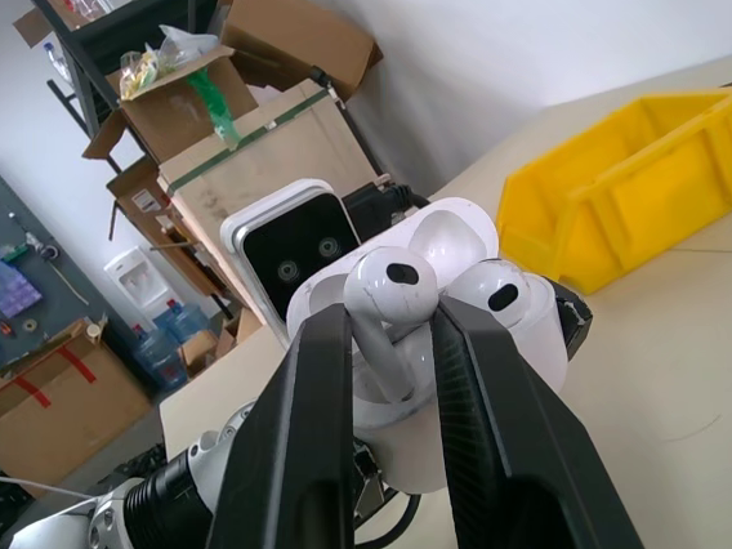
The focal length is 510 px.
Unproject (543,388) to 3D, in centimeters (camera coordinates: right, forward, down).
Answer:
(2.4, 6.9, 1.5)

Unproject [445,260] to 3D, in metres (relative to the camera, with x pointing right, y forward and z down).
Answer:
(0.019, 0.120, -0.003)

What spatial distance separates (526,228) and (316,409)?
17.14 inches

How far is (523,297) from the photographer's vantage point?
10.9cm

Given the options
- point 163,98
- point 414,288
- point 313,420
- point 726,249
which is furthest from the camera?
point 163,98

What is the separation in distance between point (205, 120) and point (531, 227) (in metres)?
0.683

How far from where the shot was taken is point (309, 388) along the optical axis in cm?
6.9

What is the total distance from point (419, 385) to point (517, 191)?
15.48 inches

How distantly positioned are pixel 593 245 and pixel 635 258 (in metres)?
0.038

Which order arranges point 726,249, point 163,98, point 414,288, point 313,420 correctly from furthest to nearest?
point 163,98 > point 726,249 > point 414,288 > point 313,420

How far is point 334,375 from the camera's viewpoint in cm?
7.1

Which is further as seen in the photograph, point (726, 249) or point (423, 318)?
point (726, 249)

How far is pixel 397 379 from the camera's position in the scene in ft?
0.332

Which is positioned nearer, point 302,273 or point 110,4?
point 302,273

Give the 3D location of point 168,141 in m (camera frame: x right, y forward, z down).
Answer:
(-0.356, 0.916, -0.240)

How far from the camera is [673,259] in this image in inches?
14.53

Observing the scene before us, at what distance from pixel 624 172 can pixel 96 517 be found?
1.216 ft

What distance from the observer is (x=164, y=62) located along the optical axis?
893 millimetres

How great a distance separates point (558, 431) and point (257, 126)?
957 mm

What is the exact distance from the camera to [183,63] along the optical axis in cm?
89.5

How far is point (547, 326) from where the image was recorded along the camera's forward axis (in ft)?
0.361

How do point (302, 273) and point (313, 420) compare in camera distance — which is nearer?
point (313, 420)

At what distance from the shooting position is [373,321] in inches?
3.80
